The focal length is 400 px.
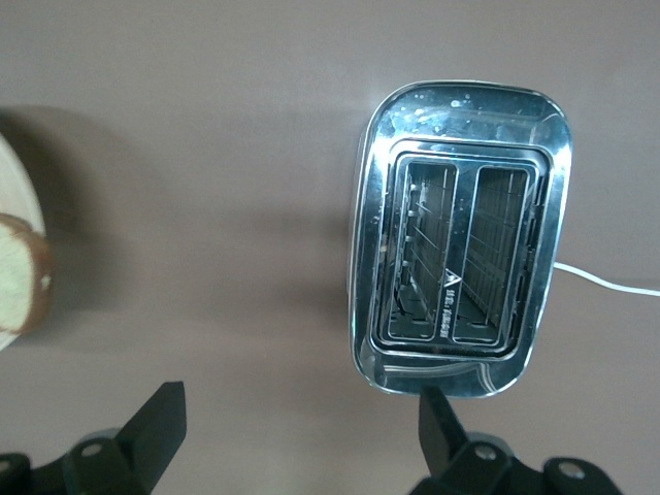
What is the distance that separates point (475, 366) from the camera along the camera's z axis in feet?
1.070

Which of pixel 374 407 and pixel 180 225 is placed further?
pixel 374 407

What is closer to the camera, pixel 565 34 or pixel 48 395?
pixel 565 34

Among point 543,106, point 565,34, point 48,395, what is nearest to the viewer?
point 543,106

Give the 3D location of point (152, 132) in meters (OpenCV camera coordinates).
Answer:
(-0.214, -0.138, 0.470)

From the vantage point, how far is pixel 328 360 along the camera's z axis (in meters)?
0.526

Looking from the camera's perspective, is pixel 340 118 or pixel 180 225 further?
pixel 180 225

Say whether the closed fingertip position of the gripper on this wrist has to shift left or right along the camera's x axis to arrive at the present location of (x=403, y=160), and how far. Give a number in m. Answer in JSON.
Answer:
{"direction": "right", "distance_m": 0.063}

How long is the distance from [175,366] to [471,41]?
54.2 centimetres

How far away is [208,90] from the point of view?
1.504ft

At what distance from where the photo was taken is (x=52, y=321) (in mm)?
524

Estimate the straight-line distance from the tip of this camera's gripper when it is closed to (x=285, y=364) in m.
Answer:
0.380

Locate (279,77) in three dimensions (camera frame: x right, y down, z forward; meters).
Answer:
(-0.060, -0.195, 0.454)

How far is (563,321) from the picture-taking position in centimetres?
50.8

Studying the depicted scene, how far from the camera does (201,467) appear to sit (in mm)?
567

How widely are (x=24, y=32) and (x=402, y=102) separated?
1.496 feet

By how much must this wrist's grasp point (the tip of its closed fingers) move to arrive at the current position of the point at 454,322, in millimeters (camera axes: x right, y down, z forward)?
(108, -1, 156)

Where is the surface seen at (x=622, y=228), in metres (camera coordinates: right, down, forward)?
(0.352, -0.025, 0.481)

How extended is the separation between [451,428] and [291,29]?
449 mm

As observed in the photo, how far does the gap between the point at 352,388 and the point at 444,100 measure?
38.9 centimetres

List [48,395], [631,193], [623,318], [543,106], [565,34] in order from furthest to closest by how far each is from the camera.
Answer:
1. [48,395]
2. [623,318]
3. [631,193]
4. [565,34]
5. [543,106]

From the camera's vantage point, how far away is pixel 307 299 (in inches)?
20.02

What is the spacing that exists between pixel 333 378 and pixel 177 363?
21.0 centimetres

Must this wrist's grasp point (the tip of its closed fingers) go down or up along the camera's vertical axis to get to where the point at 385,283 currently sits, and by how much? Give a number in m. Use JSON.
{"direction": "up", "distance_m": 0.033}

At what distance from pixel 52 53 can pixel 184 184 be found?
0.206 meters

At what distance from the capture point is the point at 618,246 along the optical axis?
1.594ft

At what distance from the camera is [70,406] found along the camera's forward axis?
0.551 m
